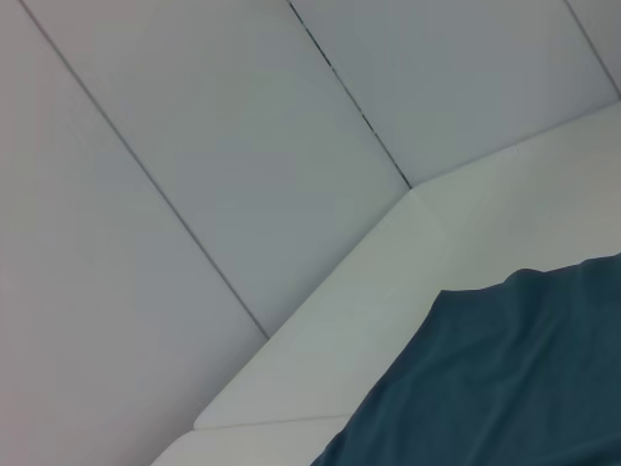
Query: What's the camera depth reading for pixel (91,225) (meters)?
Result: Maybe 1.006 m.
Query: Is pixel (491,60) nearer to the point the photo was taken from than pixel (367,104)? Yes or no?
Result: Yes.
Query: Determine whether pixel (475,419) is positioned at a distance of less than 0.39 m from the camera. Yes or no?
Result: No.
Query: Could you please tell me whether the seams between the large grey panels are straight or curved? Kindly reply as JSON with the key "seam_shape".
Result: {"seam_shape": "straight"}
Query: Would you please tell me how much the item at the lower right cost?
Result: Sorry, I can't tell its price.
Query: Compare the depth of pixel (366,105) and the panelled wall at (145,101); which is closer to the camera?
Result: Closer: the panelled wall at (145,101)
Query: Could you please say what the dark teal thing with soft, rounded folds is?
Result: It looks like a piece of dark teal fabric.
